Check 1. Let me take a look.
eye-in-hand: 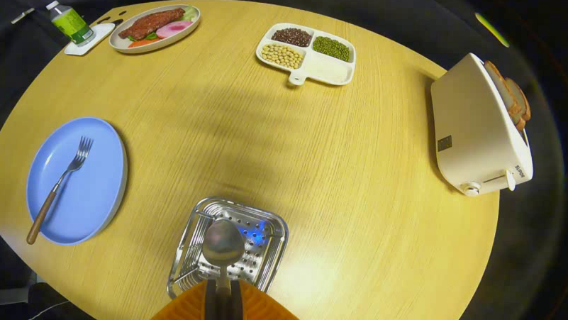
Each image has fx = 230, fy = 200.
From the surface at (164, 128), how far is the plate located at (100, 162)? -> 11.1 cm
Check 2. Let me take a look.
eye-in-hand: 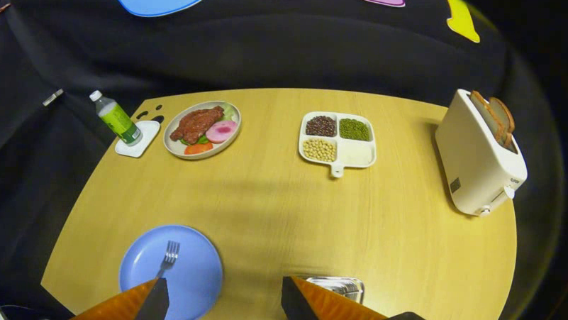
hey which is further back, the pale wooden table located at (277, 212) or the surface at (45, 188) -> the surface at (45, 188)
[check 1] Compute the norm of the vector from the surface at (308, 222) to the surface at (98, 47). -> 60.4 cm
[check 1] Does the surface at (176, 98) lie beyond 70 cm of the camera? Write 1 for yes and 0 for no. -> 0
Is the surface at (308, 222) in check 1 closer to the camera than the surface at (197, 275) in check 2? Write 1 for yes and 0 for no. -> 1
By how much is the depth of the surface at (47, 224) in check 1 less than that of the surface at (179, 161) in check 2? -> 29.8 cm
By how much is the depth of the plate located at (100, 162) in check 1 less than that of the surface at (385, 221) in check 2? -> 11.0 cm
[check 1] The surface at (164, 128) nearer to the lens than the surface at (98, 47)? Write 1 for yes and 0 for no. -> 1
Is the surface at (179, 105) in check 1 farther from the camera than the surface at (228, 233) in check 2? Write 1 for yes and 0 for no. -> 0
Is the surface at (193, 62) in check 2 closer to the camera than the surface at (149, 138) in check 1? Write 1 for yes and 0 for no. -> 0
